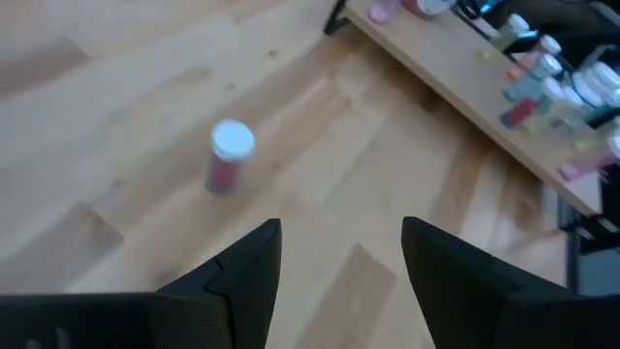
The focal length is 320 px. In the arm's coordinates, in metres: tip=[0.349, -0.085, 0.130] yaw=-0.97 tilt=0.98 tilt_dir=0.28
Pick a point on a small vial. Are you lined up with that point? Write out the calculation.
Small vial: at (231, 134)
Spot straight below the gripper: (244, 302)
Error right in the picture ≈ -0.035 m
Error up in the picture ≈ 0.089 m
Picture right, in the arm's axes = (cos(yaw), sin(yaw)) = (cos(-0.97), sin(-0.97)) = (0.565, -0.825)
Picture up, in the arm's axes = (-sin(yaw), cos(yaw)) = (0.825, 0.565)
Move = error right * picture right + error up * picture up = -0.035 * (0.565, -0.825) + 0.089 * (0.825, 0.565) = (0.054, 0.079) m
Goal = tip + move = (0.349, -0.085) + (0.054, 0.079) = (0.403, -0.006) m
Distance to move = sqrt(0.054^2 + 0.079^2) = 0.096 m
Lined up (within 0.02 m)? 0.096 >= 0.02, so no
